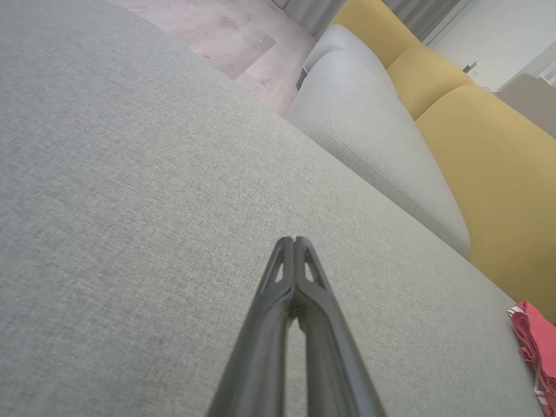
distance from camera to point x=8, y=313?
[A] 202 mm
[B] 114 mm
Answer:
B
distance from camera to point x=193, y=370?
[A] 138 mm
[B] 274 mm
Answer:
A
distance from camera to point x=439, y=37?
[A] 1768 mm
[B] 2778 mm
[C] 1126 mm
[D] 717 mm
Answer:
B
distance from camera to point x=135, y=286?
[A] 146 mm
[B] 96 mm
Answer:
A
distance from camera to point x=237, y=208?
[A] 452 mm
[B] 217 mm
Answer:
B
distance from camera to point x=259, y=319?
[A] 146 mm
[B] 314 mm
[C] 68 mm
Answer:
C
